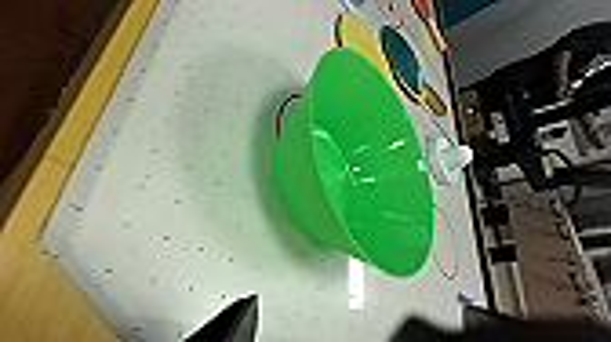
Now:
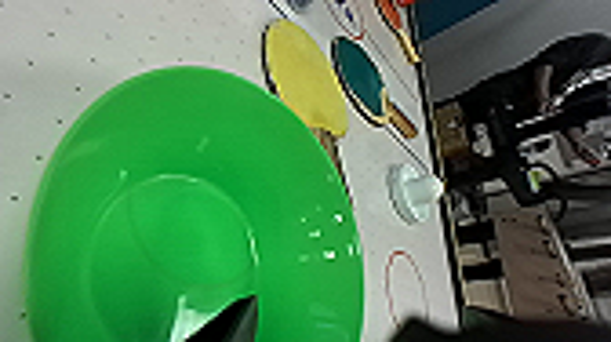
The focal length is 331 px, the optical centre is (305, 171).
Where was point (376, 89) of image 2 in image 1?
[414, 71]
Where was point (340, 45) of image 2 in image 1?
[386, 33]
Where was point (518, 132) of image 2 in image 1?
[532, 121]
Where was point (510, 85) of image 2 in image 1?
[527, 73]
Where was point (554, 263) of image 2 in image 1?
[565, 244]
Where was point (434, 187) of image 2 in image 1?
[463, 154]
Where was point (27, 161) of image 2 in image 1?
[232, 106]
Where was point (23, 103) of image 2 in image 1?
[225, 70]
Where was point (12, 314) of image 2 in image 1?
[238, 194]
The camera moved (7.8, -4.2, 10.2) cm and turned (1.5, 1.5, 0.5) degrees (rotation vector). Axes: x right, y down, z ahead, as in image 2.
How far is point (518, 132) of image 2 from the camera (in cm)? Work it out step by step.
In image 1: (532, 121)
Lens distortion: small
Corrected for the turn = (532, 121) rotated by (-1.5, -1.5, -0.5) degrees = (518, 129)
Parallax in y = 129 - 132 = -3 px, too small to triangulate
Depth by eye: about 180.4 cm
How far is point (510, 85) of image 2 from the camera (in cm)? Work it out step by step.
In image 1: (527, 73)
Lens distortion: small
Corrected for the turn = (527, 73) rotated by (-1.5, -1.5, -0.5) degrees = (512, 82)
Parallax in y = 82 - 85 = -3 px, too small to triangulate
Depth by eye: about 185.2 cm
